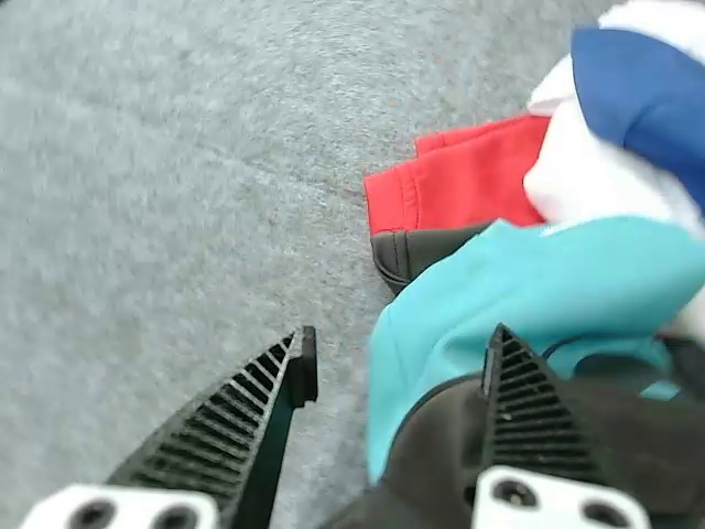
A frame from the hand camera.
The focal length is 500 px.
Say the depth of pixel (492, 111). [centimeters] 31.2
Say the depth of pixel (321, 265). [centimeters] 29.0
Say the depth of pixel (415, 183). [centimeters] 29.1
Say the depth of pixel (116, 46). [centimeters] 36.5
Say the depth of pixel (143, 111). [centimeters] 34.2
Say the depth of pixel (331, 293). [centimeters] 28.3
